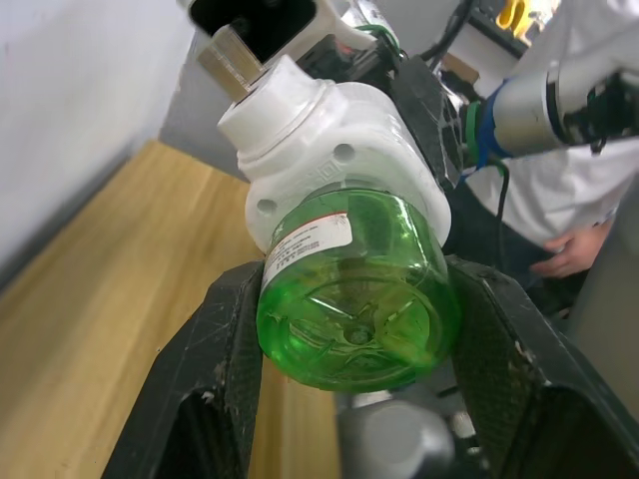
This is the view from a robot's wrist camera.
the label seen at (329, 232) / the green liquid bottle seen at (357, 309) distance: 1.7 centimetres
